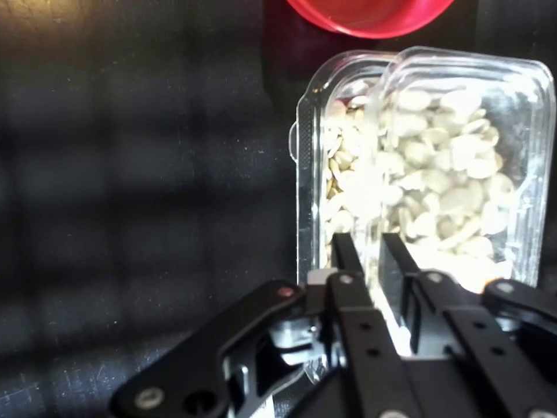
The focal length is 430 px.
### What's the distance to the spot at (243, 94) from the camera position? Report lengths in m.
around 0.261 m

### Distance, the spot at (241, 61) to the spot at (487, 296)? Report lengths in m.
around 0.196 m

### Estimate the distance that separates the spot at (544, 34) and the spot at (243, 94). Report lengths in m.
around 0.217 m

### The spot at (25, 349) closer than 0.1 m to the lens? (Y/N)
N

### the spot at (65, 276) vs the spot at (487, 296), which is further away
the spot at (65, 276)

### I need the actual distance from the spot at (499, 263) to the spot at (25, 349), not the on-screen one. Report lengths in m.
around 0.291 m

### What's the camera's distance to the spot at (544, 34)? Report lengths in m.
around 0.293 m

